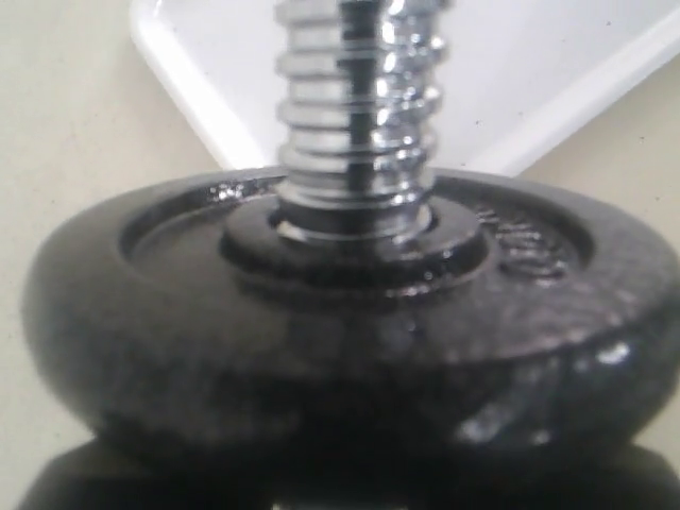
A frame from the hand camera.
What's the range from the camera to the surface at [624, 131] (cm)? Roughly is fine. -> That's 24 centimetres.
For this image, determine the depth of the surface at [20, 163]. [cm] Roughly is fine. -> Looks like 29 centimetres.
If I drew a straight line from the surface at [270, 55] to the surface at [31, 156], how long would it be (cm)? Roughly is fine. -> Roughly 14 centimetres.
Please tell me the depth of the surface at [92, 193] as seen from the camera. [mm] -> I'd say 278 millimetres.
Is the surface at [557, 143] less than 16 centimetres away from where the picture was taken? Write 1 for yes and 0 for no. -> 0
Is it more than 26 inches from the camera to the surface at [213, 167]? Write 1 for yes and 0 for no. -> 0
